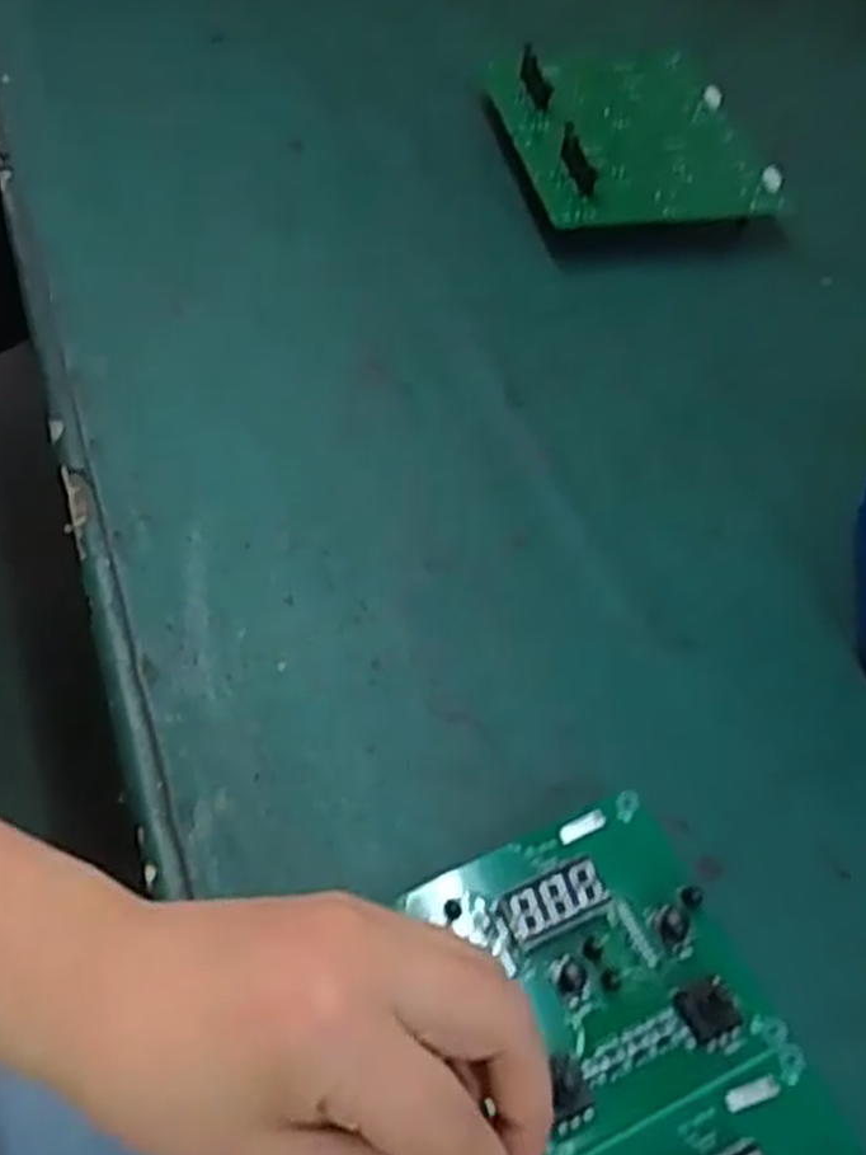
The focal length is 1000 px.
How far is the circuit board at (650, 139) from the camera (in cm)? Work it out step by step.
Endpoints: (529, 190), (779, 172)
Physical size ≈ 17.3 cm
Size in pixels = √((779 − 529)² + (190 − 172)²) = 251 px
Depth = focal length × physical size / size in pixels = 1000 × 17.3 / 251 = 68.9 cm
